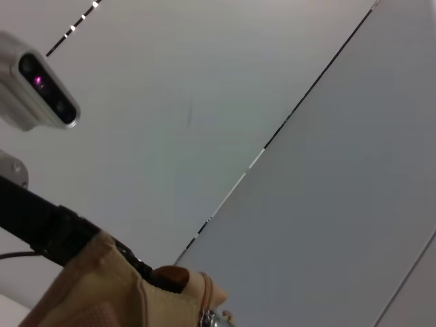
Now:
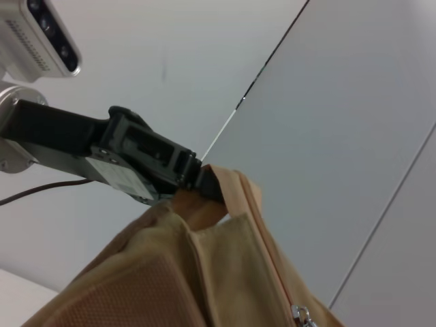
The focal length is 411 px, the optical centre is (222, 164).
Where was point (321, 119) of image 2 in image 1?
[348, 177]
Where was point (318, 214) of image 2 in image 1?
[339, 277]
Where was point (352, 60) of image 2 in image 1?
[383, 118]
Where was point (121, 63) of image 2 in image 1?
[151, 108]
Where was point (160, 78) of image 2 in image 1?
[188, 125]
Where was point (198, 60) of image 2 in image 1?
[227, 110]
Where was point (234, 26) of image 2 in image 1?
[265, 78]
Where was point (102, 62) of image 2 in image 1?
[133, 107]
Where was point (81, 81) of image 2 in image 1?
[111, 124]
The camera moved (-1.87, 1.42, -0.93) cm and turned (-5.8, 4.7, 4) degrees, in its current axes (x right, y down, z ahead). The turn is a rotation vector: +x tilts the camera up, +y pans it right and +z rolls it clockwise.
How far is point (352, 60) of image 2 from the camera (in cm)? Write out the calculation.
Same point in image 1: (383, 118)
Lens distortion: small
Without the rotation = (383, 118) rotated by (5.8, -4.7, -4) degrees = (343, 67)
Shift in x = 343 - 352 = -9 px, too small to triangulate
Depth ≈ 68.3 cm
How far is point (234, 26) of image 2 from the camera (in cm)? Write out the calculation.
Same point in image 1: (265, 78)
Lens distortion: small
Without the rotation = (265, 78) rotated by (5.8, -4.7, -4) degrees = (224, 32)
Shift in x = 224 - 234 = -10 px
Pixels from centre = 224 - 222 = 2 px
Depth = (focal length * move right - pixels from centre * move ahead) / shift = (411 * (-1.87) - 2 * (-0.93)) / (-10) = (-768.57 - (-1.86)) / (-10) = -766.71 / (-10) = 76.7 cm
